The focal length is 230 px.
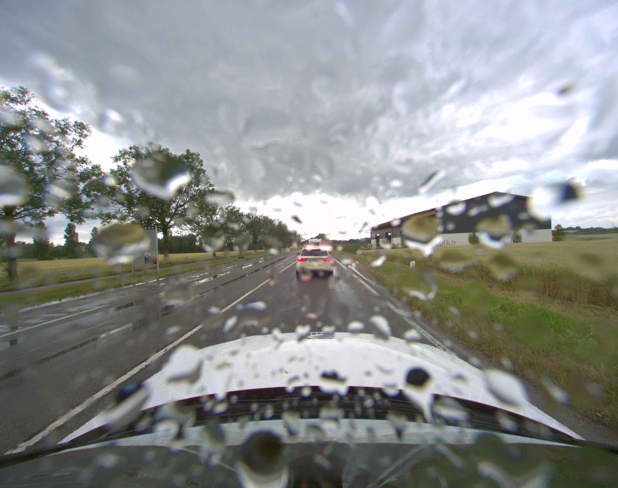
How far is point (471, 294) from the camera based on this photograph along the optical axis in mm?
6198

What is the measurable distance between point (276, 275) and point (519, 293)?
9449 mm

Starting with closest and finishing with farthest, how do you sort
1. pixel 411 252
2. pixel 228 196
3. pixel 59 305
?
pixel 59 305, pixel 411 252, pixel 228 196

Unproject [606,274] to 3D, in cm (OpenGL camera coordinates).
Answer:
(747, -75, -575)

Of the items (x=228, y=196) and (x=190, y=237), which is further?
(x=228, y=196)

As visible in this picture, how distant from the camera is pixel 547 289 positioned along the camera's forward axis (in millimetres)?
7150

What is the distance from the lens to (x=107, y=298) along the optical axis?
8.45m

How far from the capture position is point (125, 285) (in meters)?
12.4

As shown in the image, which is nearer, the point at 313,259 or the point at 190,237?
the point at 313,259

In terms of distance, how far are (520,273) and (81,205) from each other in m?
23.2

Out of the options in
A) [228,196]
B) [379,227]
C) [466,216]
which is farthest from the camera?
[379,227]

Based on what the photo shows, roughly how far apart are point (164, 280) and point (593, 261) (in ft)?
61.8

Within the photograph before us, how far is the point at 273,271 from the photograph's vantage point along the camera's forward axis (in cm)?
1383

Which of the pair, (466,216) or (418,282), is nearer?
(418,282)

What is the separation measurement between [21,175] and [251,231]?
47.2 meters

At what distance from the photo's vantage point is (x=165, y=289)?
9615 mm

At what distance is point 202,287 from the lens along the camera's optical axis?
942cm

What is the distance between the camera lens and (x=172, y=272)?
16903 millimetres

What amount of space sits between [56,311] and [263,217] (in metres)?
62.4

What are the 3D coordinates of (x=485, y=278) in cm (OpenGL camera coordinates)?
(726, -142, -946)

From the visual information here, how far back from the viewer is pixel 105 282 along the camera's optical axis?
1353cm

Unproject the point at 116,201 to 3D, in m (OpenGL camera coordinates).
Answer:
(-18.07, 3.93, -22.38)

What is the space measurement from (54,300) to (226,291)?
274 inches
